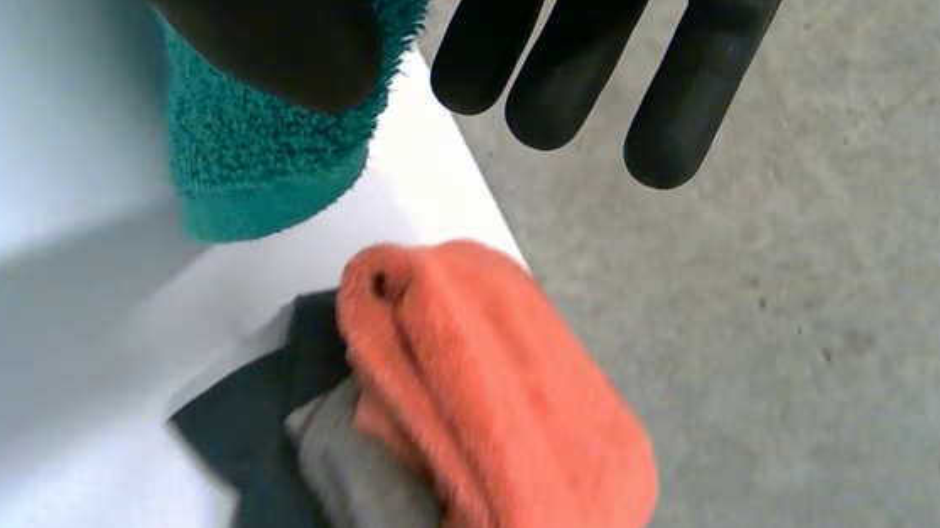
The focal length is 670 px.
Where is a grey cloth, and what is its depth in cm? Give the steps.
Location: (382, 510)
Opposite edges: (324, 509), (405, 468)
Apparent size = sqrt((405 - 324)**2 + (509 - 468)**2) = 91 px
Real size ~ 4.5 cm
Distance from the camera = focal length * real size / apparent size = 670 * 4.5 / 91 = 33.1 cm
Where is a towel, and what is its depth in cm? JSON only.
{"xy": [232, 424], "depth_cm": 33.7}
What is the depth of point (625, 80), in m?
0.649
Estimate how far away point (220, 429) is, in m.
0.334
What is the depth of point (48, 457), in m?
0.281
